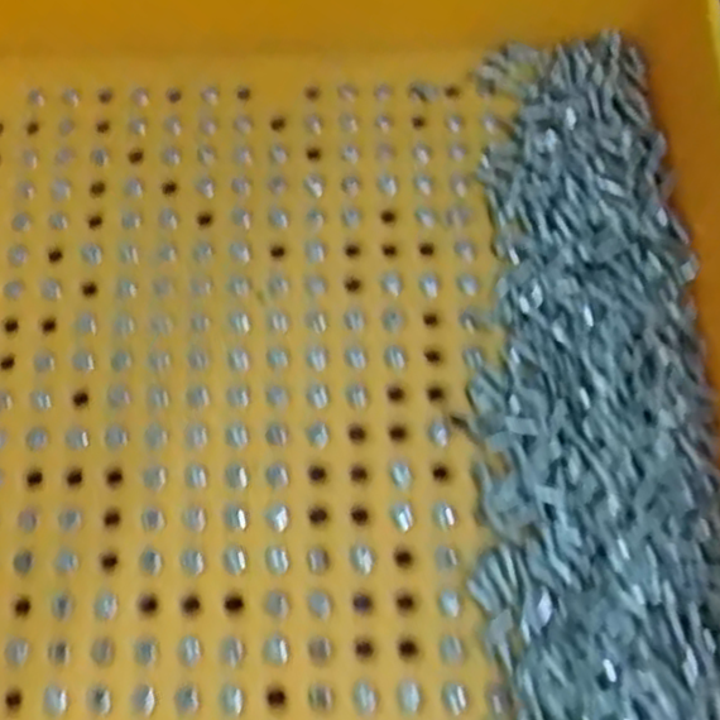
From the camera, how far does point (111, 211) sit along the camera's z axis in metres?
0.175

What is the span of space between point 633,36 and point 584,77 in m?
0.012

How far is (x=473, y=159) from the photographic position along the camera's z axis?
180 millimetres

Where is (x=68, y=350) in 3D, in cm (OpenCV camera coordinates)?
(-5.3, -0.2, 16.6)

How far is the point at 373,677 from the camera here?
152mm

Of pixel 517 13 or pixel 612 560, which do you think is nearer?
pixel 612 560

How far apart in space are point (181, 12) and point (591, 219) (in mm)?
86

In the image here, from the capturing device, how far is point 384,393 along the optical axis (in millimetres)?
166

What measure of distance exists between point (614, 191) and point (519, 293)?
0.086 ft

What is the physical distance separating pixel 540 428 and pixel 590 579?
2.5 centimetres

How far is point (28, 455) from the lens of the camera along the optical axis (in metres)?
0.161

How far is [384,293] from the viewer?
0.172 metres

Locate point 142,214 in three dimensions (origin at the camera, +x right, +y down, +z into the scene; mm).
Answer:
(-42, -28, 175)

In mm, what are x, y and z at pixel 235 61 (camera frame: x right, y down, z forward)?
(-25, -60, 181)

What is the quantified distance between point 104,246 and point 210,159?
2.7cm

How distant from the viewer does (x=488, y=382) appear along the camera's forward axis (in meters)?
0.165

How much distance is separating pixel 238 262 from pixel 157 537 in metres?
0.052

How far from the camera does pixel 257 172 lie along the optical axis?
0.584 feet

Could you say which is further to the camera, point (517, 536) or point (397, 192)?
point (397, 192)

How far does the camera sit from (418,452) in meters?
0.163
